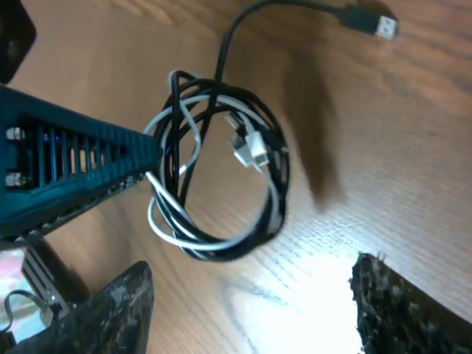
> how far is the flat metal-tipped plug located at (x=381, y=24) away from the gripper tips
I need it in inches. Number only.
9
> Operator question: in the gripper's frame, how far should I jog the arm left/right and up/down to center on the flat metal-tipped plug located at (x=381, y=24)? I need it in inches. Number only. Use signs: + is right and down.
4, -3
